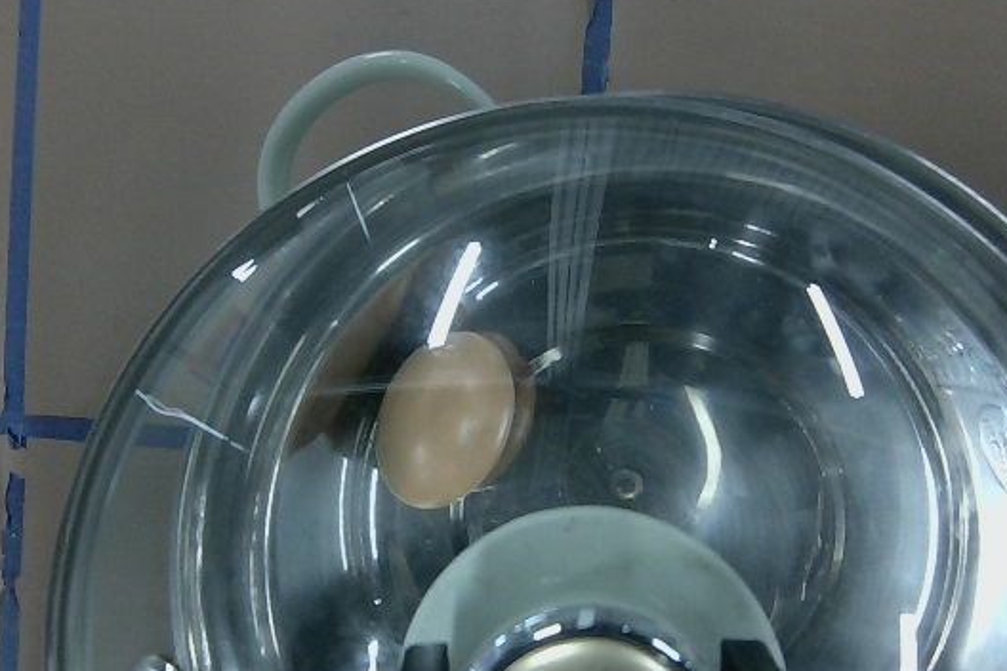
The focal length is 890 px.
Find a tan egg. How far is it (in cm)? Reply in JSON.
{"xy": [447, 420], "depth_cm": 28.3}
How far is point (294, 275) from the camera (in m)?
0.229
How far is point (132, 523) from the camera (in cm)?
22.1
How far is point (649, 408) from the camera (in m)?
0.299
